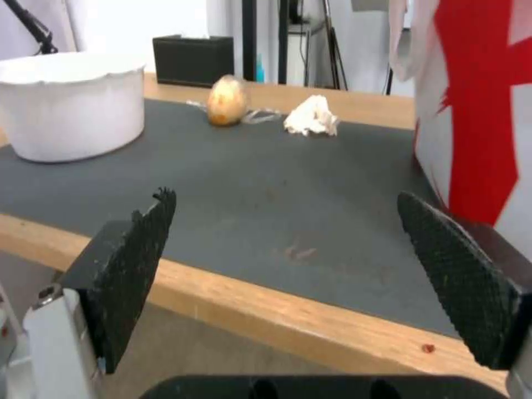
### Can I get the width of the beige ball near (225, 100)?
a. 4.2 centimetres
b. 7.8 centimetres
b

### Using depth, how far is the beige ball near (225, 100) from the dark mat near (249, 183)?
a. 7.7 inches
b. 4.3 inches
a

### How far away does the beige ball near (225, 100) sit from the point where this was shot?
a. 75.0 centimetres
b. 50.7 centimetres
b

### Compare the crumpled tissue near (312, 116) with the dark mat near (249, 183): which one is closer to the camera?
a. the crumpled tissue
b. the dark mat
b

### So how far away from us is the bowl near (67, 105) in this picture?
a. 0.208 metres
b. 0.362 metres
b

